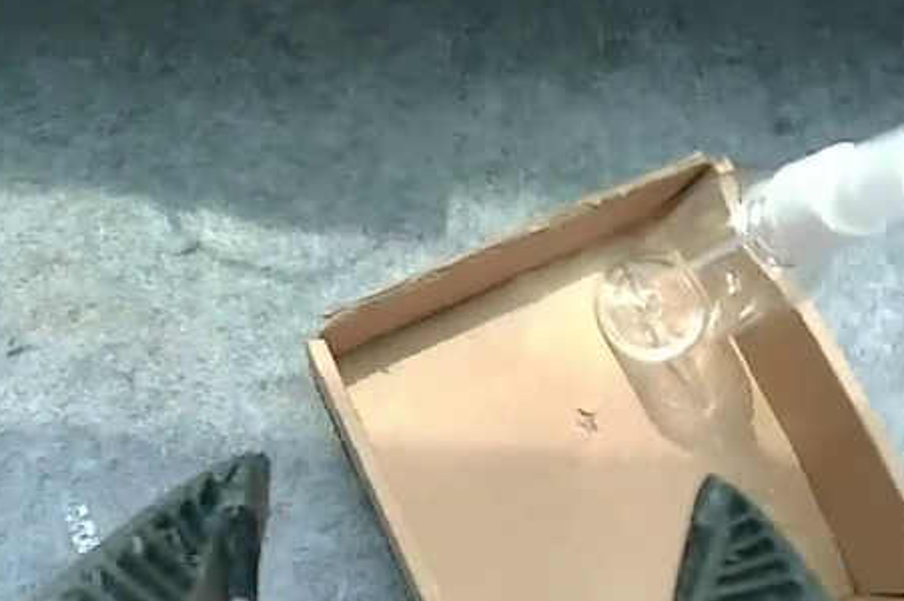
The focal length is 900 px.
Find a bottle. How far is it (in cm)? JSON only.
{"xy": [660, 303], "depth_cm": 33.1}
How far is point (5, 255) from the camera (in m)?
0.32
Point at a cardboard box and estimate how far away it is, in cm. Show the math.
Position in the image: (532, 473)
Opposite edges: (409, 581), (844, 363)
Apparent size = √((844 - 409)² + (581 - 363)²) = 487 px
Physical size ≈ 15.5 cm
Distance = focal length × physical size / apparent size = 900 × 15.5 / 487 = 28.6 cm
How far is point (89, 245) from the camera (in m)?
0.33
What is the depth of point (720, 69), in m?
0.36
